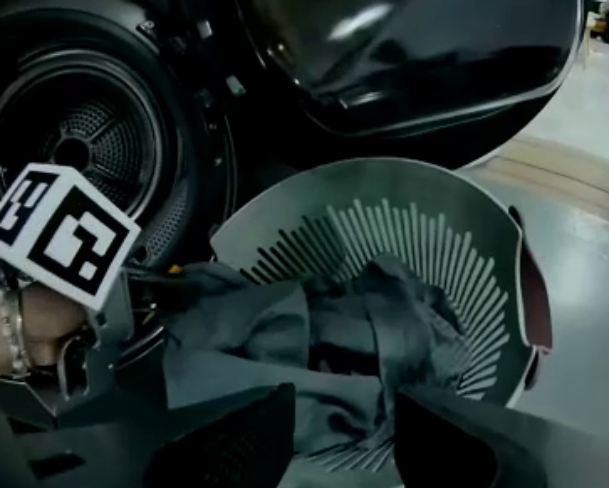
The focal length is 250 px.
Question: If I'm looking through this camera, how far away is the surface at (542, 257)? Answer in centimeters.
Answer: The range from the camera to the surface at (542, 257) is 39 centimeters.

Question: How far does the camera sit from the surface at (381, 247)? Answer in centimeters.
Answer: The surface at (381, 247) appears at a camera distance of 40 centimeters.

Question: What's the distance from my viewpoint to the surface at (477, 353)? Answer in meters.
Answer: The surface at (477, 353) sits 0.24 meters from the camera.

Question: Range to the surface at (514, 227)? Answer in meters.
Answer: The depth of the surface at (514, 227) is 0.16 meters.

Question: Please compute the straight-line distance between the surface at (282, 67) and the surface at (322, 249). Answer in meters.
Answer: In the real scene, the surface at (282, 67) and the surface at (322, 249) are separated by 0.28 meters, point to point.

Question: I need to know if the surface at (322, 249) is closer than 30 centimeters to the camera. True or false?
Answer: false

